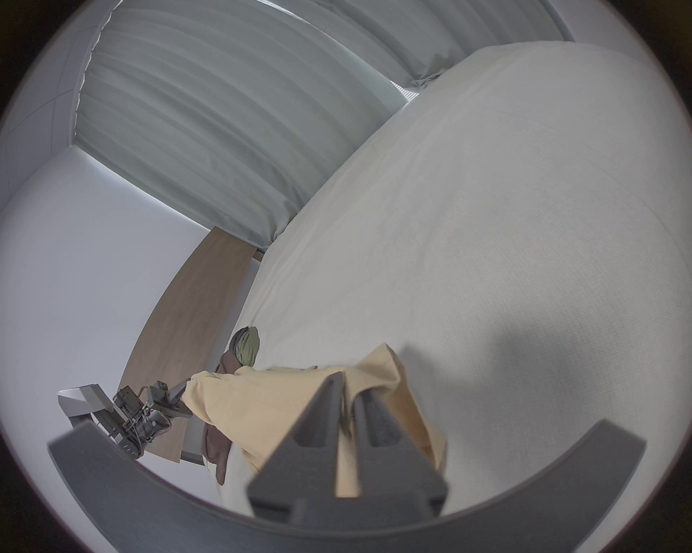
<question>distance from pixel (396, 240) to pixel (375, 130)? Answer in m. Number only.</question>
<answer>0.958</answer>
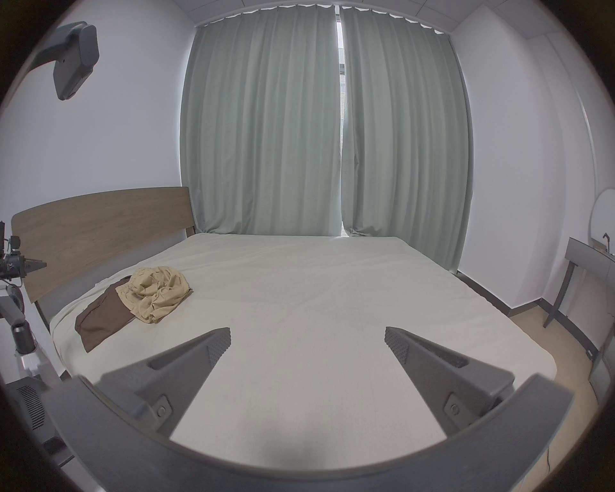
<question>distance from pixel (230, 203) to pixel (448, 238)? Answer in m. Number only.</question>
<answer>2.132</answer>
